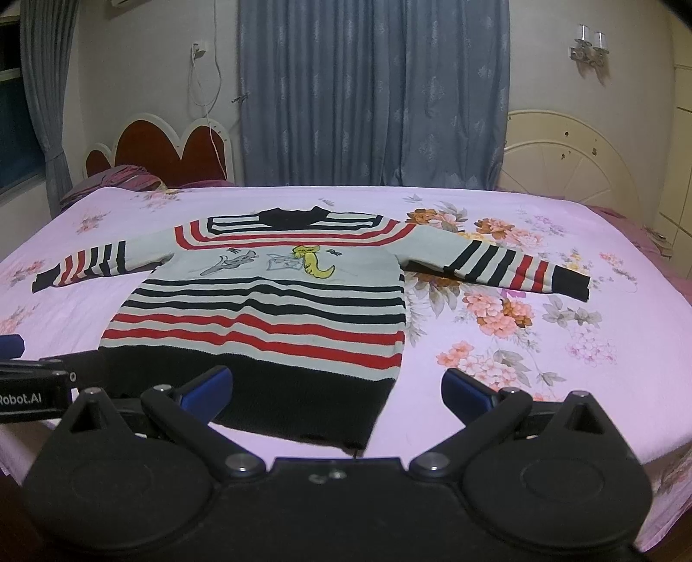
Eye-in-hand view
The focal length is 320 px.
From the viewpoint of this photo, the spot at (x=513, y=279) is 486 mm away.
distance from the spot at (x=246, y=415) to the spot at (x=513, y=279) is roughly 453 mm
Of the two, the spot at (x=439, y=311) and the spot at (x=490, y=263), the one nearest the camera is the spot at (x=439, y=311).
